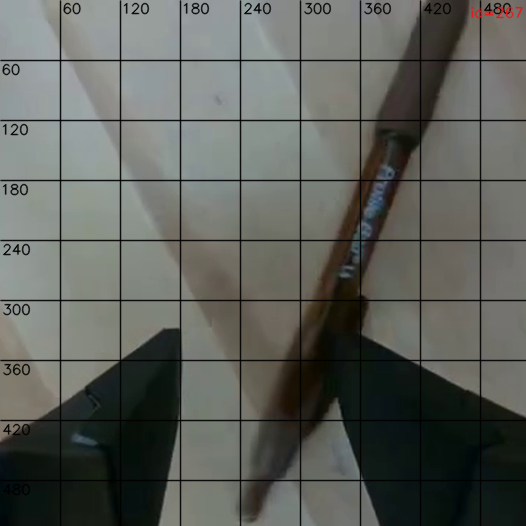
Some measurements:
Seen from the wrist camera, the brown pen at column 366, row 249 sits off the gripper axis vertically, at 0.8 inches up.
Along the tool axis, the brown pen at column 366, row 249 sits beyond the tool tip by 0.4 inches.
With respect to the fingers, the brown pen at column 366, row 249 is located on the right.
